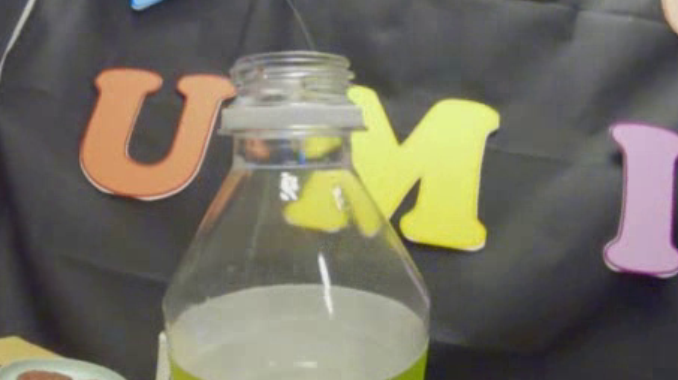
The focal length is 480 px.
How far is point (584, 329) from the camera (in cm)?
66.4
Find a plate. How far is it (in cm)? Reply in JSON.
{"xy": [77, 368], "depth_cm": 70.5}
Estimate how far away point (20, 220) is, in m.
0.866
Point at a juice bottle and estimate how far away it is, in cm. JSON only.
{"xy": [297, 293], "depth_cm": 9.2}
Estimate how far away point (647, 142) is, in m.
0.657
